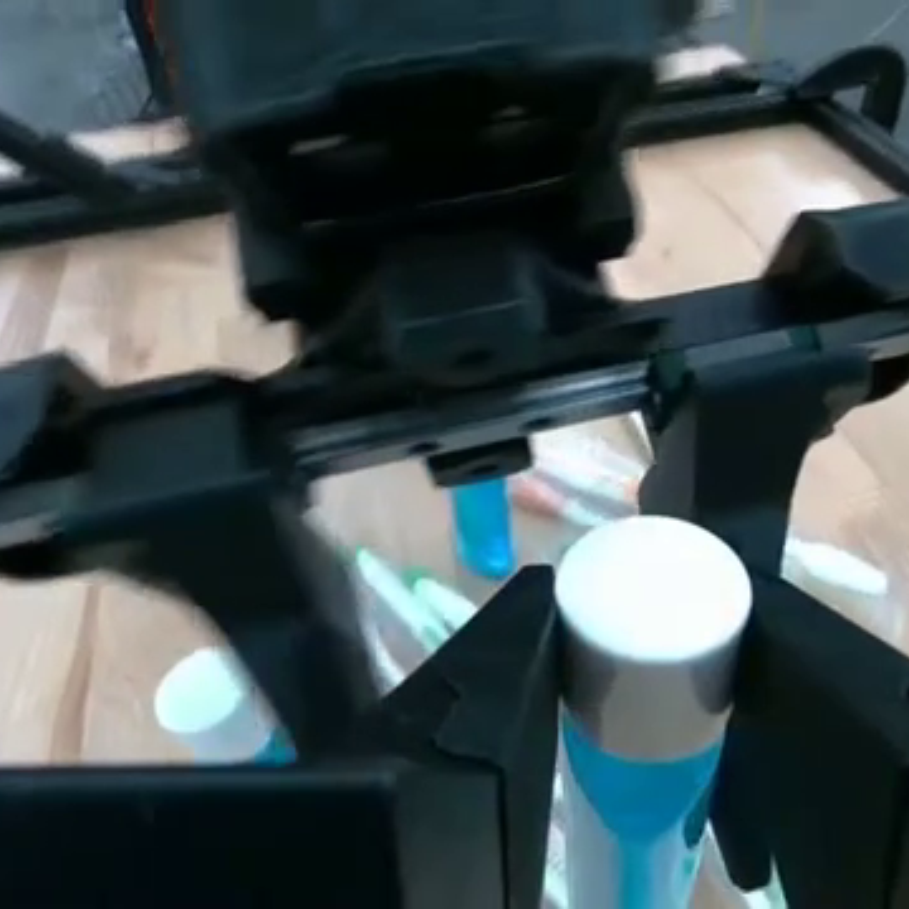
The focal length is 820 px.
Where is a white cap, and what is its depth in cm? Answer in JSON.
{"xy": [655, 597], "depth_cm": 9.7}
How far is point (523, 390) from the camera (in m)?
0.139
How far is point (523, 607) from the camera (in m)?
0.090
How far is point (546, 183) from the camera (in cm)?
12.0
